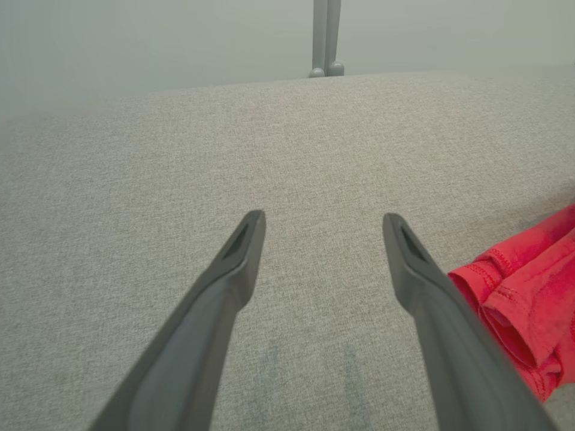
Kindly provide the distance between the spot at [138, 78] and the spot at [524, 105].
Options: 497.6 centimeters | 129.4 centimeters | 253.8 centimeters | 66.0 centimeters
66.0 centimeters
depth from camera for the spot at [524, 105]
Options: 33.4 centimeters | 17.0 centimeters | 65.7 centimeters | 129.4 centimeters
33.4 centimeters
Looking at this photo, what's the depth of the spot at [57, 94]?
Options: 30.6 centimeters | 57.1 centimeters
57.1 centimeters
